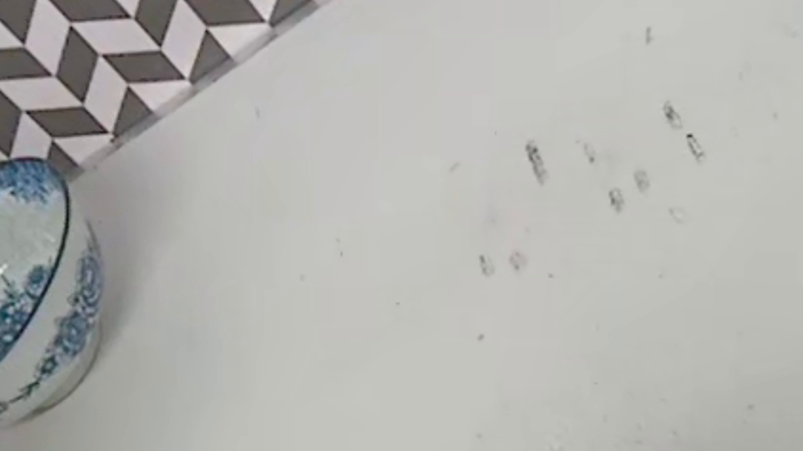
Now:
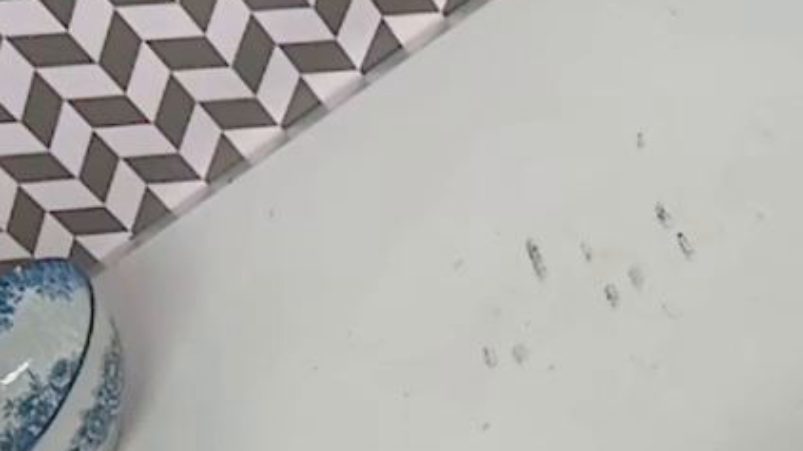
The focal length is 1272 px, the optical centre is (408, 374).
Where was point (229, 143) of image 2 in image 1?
[213, 40]
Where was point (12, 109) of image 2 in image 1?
out of view
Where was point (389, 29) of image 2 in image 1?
out of view
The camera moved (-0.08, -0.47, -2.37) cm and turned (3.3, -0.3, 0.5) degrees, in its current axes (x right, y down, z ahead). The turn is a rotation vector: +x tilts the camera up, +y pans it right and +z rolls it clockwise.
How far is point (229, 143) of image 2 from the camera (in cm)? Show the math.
In image 1: (213, 40)
Lens distortion: small, but non-square pixels can throw off triangulation
Depth ≈ 65.1 cm
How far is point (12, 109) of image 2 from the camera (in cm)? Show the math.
In image 1: out of view, so can't triangulate
Depth ≈ 61.8 cm
